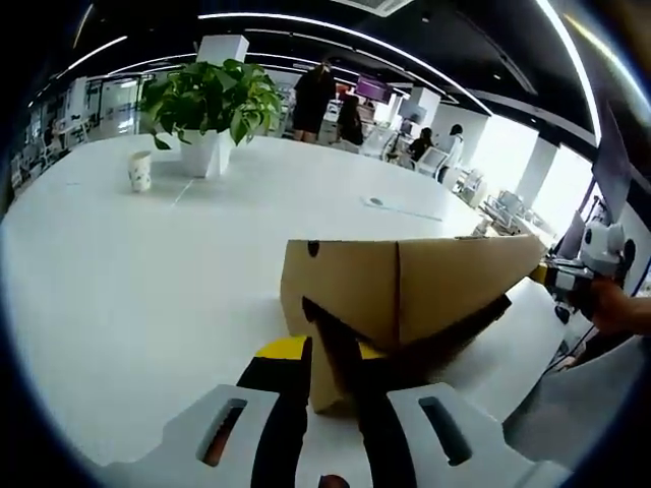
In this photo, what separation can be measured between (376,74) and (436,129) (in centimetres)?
263.8

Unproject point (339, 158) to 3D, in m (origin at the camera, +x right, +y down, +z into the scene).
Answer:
(0.026, -0.373, 0.903)

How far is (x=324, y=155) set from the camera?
0.885m

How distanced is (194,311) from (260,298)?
86 millimetres

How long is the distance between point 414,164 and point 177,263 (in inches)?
130.75

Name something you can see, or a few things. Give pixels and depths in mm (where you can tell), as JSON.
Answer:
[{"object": "paper cup", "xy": [140, 169]}, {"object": "potted plant", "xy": [209, 112], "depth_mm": 328}]

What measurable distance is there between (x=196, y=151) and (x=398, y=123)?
4.239 meters

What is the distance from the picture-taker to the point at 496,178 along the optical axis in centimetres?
391.1

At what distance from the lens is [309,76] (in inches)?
80.73

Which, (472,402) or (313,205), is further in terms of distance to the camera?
(313,205)

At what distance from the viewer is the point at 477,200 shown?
3869 mm

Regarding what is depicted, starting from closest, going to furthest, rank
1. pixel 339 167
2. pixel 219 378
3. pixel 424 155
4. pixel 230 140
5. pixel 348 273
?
pixel 348 273
pixel 219 378
pixel 230 140
pixel 339 167
pixel 424 155

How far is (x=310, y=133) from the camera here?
258.9cm

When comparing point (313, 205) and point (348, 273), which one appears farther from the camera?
point (313, 205)

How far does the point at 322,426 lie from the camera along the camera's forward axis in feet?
0.481

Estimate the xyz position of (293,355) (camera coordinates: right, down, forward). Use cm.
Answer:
(-1.9, 5.3, 8.9)

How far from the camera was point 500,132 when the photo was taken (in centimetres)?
366.5

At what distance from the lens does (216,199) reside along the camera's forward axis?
15.37 inches
